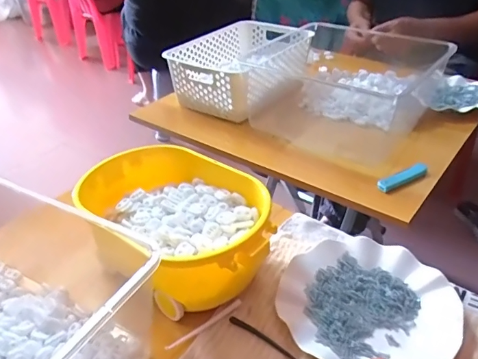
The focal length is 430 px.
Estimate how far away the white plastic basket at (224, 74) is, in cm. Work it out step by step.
Edge pixels: (170, 77), (286, 77)
Physical span ≈ 26.1 cm
Apparent span = 286 − 170 = 116 px
Distance = focal length × physical span ÷ apparent span = 430 × 26.1 ÷ 116 = 96.8 cm
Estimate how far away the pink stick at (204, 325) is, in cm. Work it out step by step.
Edge pixels: (168, 349), (241, 300)
Physical span ≈ 9.5 cm
Apparent span = √((241 − 168)² + (349 − 300)²) = 88 px
Distance = focal length × physical span ÷ apparent span = 430 × 9.5 ÷ 88 = 46.4 cm
